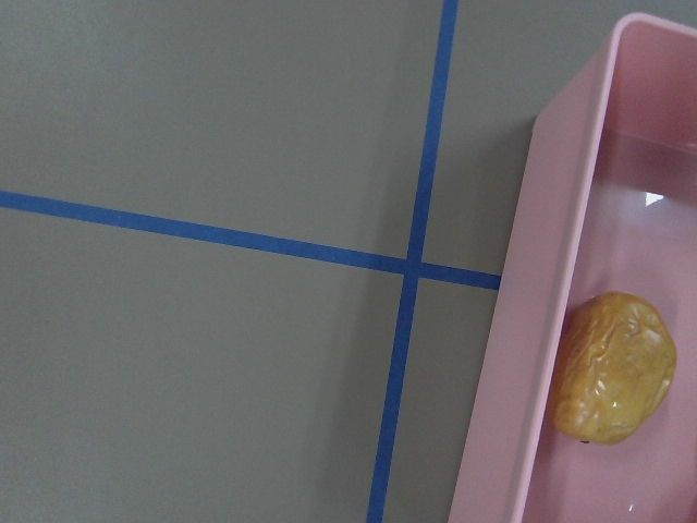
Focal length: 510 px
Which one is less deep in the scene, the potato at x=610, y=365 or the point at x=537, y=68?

potato at x=610, y=365

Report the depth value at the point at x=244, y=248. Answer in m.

0.319

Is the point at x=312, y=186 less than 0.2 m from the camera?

No.

